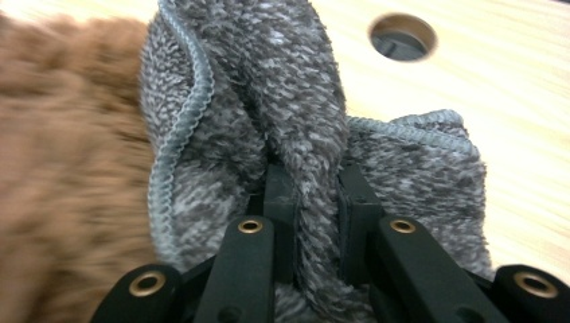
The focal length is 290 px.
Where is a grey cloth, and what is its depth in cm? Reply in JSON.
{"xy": [272, 111], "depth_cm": 9.1}
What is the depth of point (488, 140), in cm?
18.3
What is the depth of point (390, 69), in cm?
21.0
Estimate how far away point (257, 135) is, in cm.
10.1
